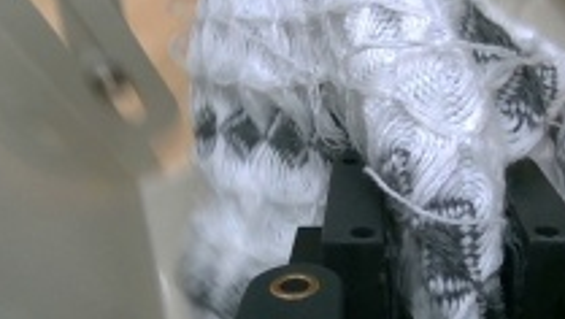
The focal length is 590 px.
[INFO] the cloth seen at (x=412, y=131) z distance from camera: 85 millimetres.
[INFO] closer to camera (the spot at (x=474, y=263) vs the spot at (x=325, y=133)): The spot at (x=474, y=263).
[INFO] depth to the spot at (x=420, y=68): 87 millimetres.
